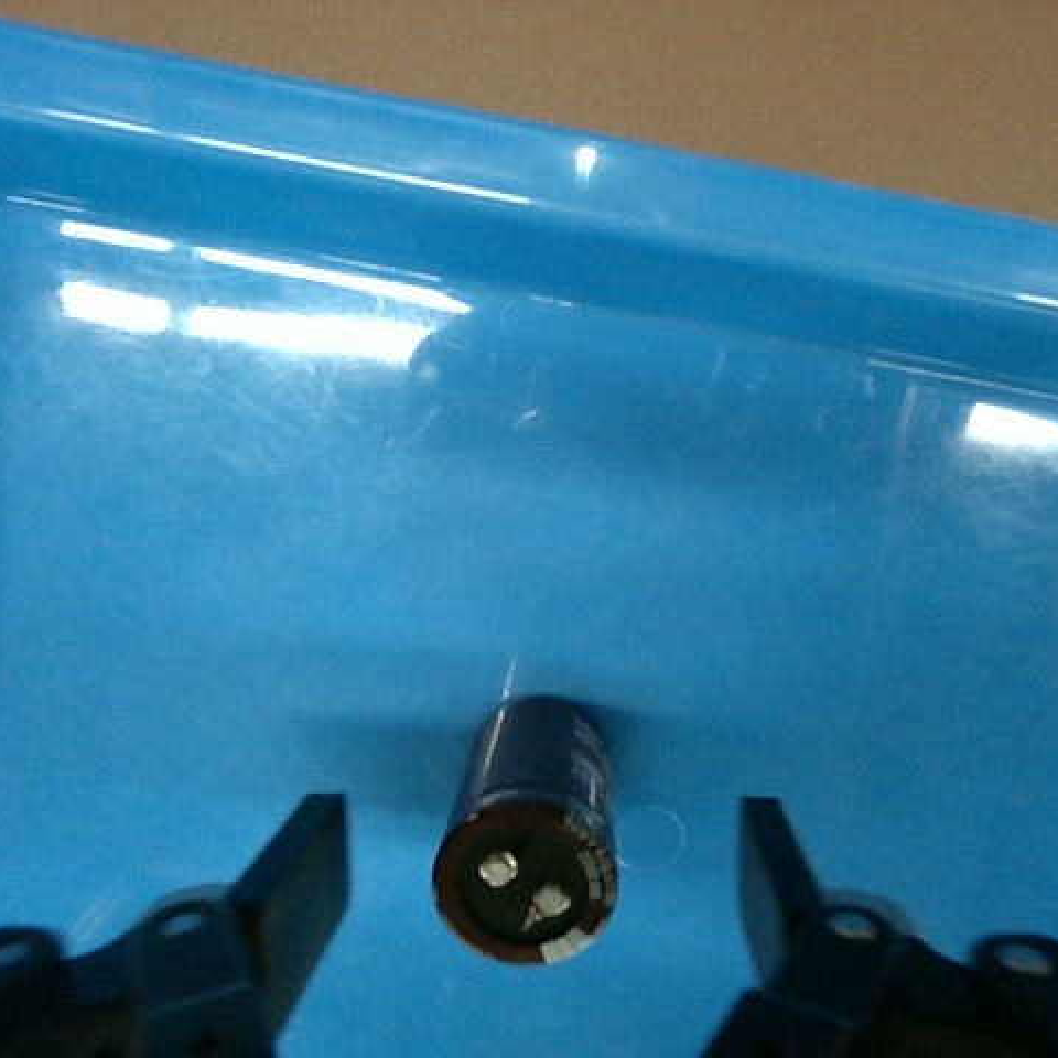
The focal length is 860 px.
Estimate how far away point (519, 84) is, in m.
0.158
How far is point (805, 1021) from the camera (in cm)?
8.6
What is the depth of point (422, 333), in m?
0.165
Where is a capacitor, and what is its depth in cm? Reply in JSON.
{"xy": [527, 869], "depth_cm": 13.8}
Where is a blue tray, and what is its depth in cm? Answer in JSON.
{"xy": [327, 419], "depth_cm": 16.8}
